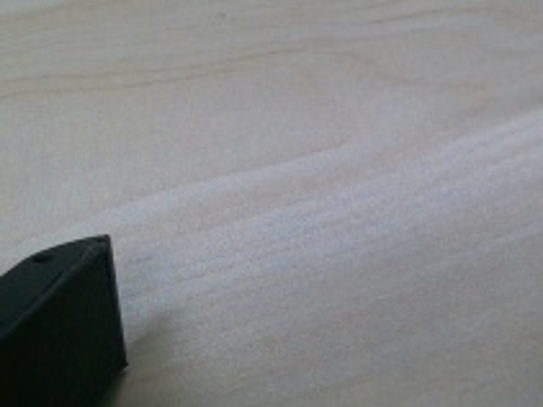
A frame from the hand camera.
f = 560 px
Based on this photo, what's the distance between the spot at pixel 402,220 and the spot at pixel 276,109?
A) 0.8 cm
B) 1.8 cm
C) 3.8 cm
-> C)
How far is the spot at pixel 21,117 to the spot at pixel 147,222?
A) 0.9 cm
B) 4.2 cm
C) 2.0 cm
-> B)
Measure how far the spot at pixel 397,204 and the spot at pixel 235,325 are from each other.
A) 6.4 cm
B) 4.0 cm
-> B)
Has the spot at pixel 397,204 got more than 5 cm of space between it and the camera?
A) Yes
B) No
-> A)
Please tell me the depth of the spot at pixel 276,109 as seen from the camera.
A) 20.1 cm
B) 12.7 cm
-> B)
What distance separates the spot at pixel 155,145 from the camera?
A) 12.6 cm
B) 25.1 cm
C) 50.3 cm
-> A)
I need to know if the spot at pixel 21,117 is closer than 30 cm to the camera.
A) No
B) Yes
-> B)
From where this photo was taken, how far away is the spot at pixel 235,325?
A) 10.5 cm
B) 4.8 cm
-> A)
